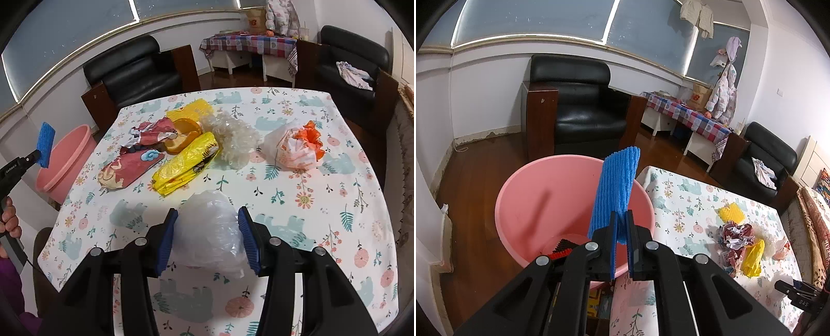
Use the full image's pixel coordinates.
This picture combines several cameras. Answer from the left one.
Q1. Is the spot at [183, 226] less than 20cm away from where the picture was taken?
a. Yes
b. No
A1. a

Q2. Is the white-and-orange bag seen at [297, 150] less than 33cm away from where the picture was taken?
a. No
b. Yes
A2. b

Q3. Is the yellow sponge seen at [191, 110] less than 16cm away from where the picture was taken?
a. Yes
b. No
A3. b

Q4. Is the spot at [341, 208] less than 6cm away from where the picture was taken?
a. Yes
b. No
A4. b

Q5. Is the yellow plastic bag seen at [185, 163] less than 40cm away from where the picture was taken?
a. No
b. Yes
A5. b

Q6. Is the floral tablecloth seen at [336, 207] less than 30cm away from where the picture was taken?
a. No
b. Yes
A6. b

